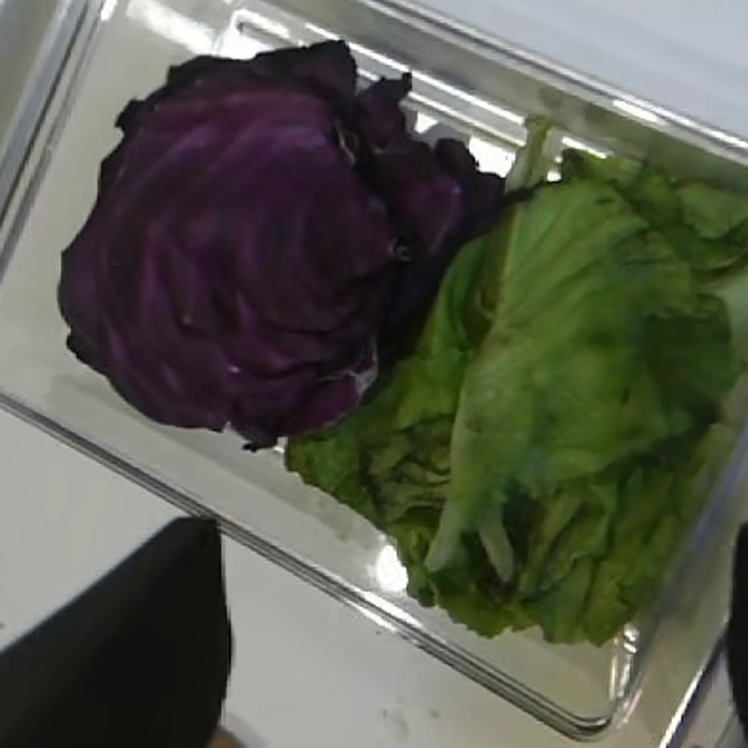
| pixel of the cabbage | column 237, row 270 |
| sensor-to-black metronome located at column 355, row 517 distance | No black metronome visible. |
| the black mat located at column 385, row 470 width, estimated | No black mat in this image. |
